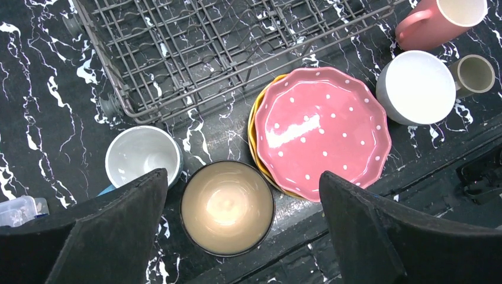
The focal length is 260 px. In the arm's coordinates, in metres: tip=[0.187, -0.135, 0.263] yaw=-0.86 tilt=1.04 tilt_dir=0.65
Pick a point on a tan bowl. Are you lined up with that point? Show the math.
Tan bowl: at (227, 200)
Going straight down, the gripper lands at: (226, 181)
Offset right in the image ~ 0.004 m
Offset up in the image ~ -0.027 m
Image right, in the arm's axes = (cos(yaw), sin(yaw)) = (cos(-0.86), sin(-0.86)) = (0.652, -0.758)
Image up, in the arm's axes = (-sin(yaw), cos(yaw)) = (0.758, 0.652)
Move = offset right * image right + offset up * image up = 0.004 * (0.652, -0.758) + (-0.027) * (0.758, 0.652) = (-0.018, -0.021) m
Goal = tip + move = (0.187, -0.135) + (-0.018, -0.021) = (0.169, -0.156) m
Length of the move = sqrt((-0.018)**2 + (-0.021)**2) = 0.028 m
Lined up (within 0.02 m)? 0.028 >= 0.02, so no
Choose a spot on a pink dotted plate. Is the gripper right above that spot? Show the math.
Pink dotted plate: at (321, 118)
Going straight down, the gripper lands at: (226, 181)
Offset right in the image ~ 0.138 m
Offset up in the image ~ 0.093 m
Image right, in the arm's axes = (cos(yaw), sin(yaw)) = (cos(-0.86), sin(-0.86)) = (0.652, -0.758)
Image up, in the arm's axes = (-sin(yaw), cos(yaw)) = (0.758, 0.652)
Move = offset right * image right + offset up * image up = 0.138 * (0.652, -0.758) + 0.093 * (0.758, 0.652) = (0.160, -0.044) m
Goal = tip + move = (0.187, -0.135) + (0.160, -0.044) = (0.347, -0.179) m
Length of the move = sqrt(0.160**2 + (-0.044)**2) = 0.166 m
Lined up (within 0.02 m)? 0.166 >= 0.02, so no
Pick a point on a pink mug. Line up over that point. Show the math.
Pink mug: at (440, 19)
Going straight down, the gripper lands at: (226, 181)
Offset right in the image ~ 0.307 m
Offset up in the image ~ 0.239 m
Image right, in the arm's axes = (cos(yaw), sin(yaw)) = (cos(-0.86), sin(-0.86)) = (0.652, -0.758)
Image up, in the arm's axes = (-sin(yaw), cos(yaw)) = (0.758, 0.652)
Move = offset right * image right + offset up * image up = 0.307 * (0.652, -0.758) + 0.239 * (0.758, 0.652) = (0.381, -0.077) m
Goal = tip + move = (0.187, -0.135) + (0.381, -0.077) = (0.568, -0.212) m
Length of the move = sqrt(0.381**2 + (-0.077)**2) = 0.389 m
Lined up to begin with (within 0.02 m)? 0.389 >= 0.02, so no
